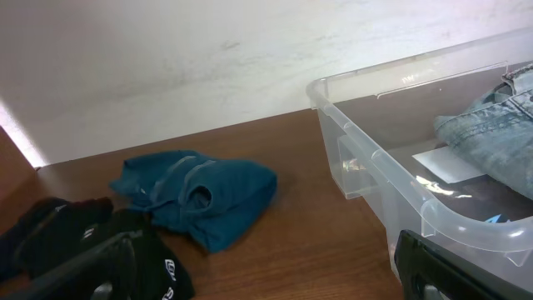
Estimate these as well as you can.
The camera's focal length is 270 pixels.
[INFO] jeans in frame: Yes
